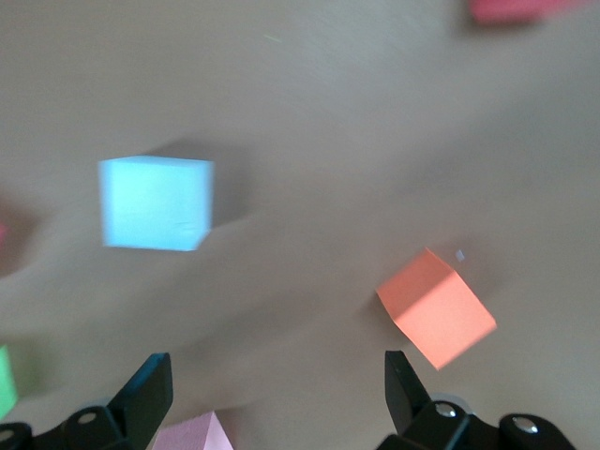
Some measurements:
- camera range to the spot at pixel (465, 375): 368 mm
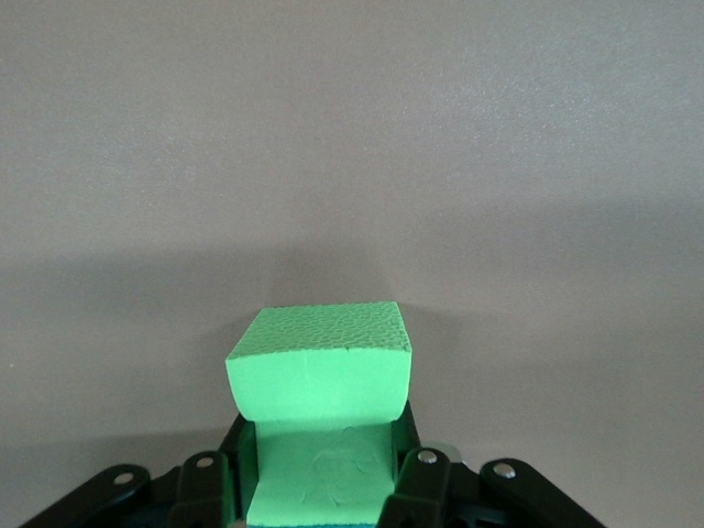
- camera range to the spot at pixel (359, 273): 187 mm
